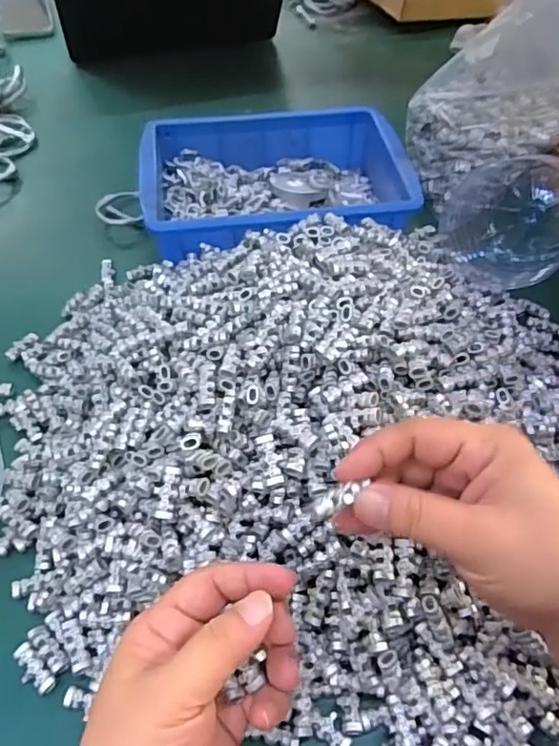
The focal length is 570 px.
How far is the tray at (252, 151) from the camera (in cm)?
55.4
